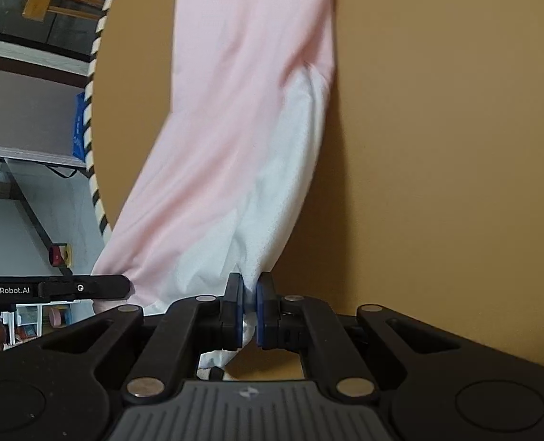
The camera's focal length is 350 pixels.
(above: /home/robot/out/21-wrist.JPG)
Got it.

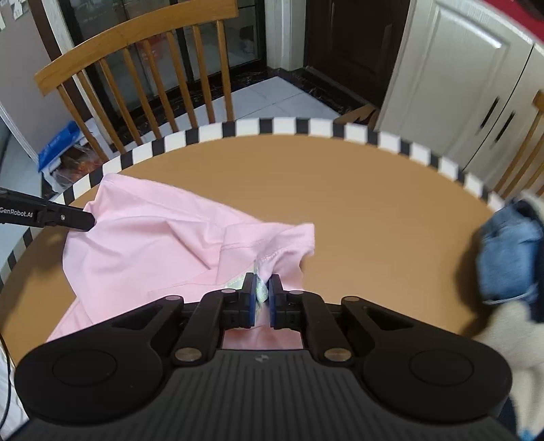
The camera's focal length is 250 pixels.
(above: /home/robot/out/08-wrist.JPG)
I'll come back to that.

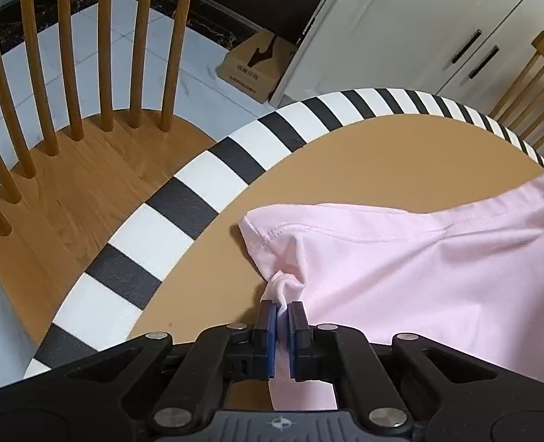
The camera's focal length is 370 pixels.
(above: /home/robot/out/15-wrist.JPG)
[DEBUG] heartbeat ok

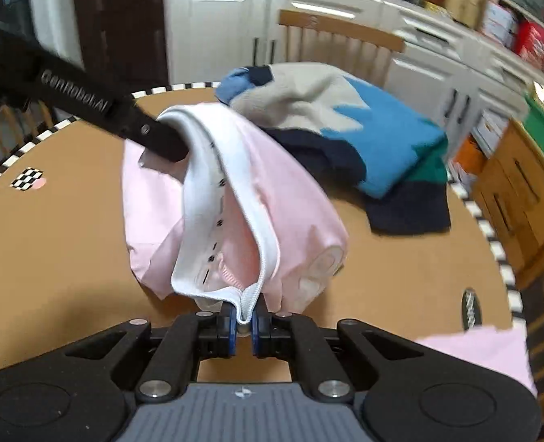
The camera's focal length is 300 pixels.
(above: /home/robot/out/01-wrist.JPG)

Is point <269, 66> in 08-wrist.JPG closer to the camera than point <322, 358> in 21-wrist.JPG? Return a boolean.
False
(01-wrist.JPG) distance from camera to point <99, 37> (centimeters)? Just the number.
155.4
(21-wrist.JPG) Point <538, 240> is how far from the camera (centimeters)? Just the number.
17.2
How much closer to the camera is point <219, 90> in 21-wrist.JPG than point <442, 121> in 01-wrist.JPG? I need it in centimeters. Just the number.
82.1
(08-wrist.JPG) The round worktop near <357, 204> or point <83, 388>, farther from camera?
round worktop near <357, 204>
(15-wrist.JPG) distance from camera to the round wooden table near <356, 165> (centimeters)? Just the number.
24.7
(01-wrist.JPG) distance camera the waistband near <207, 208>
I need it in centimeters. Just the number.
14.9
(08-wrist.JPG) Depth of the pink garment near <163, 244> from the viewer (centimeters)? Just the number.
21.5
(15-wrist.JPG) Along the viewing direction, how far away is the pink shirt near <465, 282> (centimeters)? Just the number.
21.1
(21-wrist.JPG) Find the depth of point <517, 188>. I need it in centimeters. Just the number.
18.1
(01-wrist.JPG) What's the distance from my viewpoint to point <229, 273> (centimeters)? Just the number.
15.0
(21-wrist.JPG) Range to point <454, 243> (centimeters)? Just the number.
20.6
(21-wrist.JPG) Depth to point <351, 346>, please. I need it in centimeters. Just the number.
7.4
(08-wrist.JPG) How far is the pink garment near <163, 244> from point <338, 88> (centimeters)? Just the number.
185.9
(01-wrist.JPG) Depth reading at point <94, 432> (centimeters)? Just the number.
3.6
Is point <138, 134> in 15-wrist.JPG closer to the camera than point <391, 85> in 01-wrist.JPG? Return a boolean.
True
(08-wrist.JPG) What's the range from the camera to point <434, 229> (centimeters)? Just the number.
21.5
